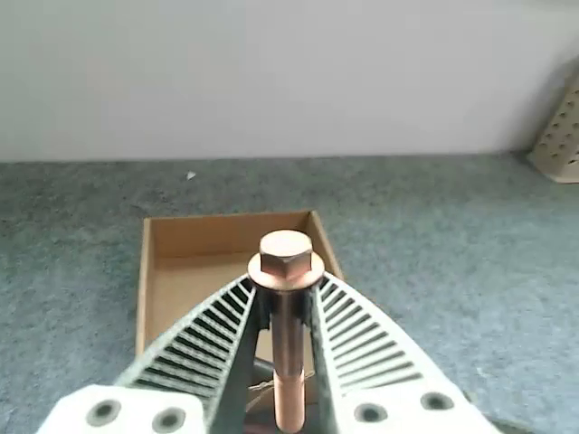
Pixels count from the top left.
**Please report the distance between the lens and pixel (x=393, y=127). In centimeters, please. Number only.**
52.9

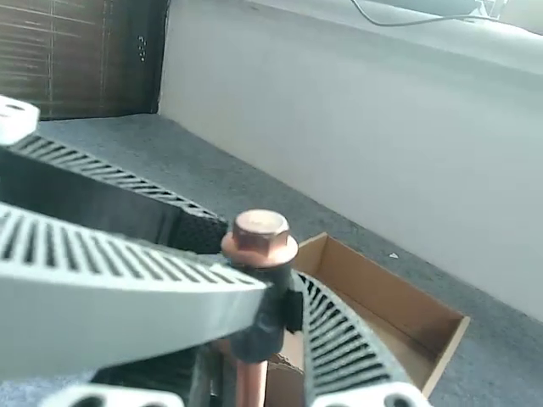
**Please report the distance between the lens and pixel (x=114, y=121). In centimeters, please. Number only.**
70.7

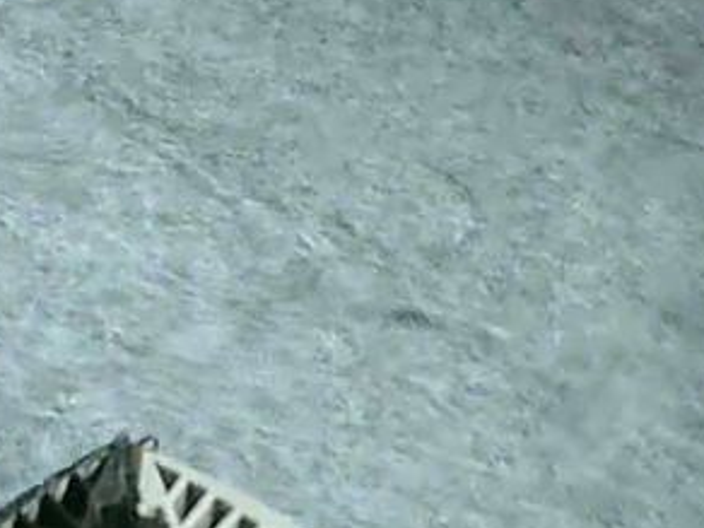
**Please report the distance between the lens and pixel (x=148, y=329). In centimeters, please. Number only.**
20.2

